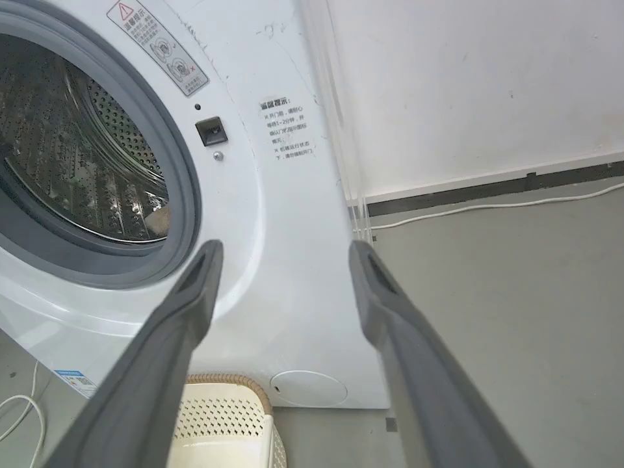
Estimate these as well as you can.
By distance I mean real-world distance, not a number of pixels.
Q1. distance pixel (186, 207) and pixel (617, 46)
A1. 33.8 in

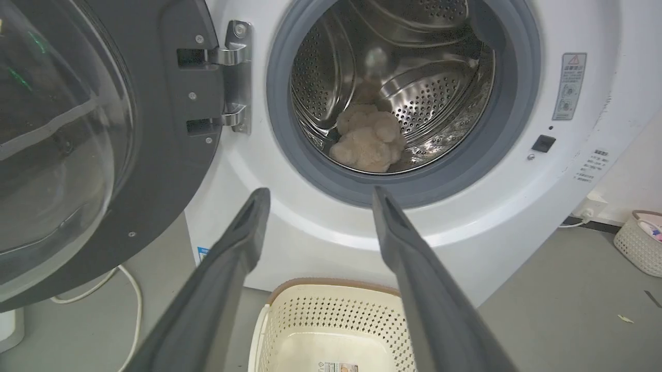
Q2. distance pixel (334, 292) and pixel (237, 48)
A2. 17.3 in

